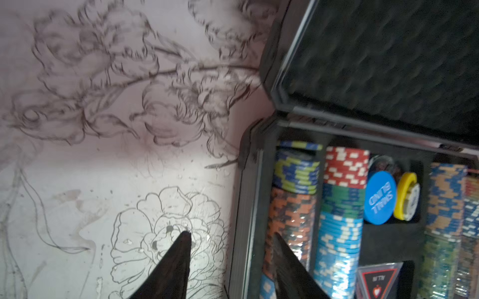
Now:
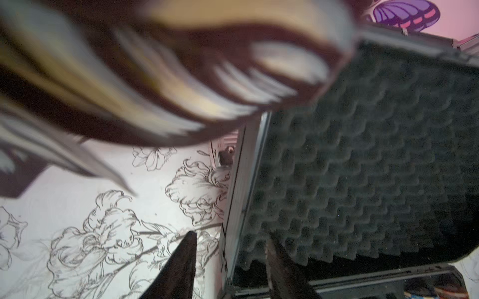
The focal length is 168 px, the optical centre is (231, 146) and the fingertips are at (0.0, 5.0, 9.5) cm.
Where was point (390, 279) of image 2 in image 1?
[423, 148]
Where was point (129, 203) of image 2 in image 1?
[140, 6]
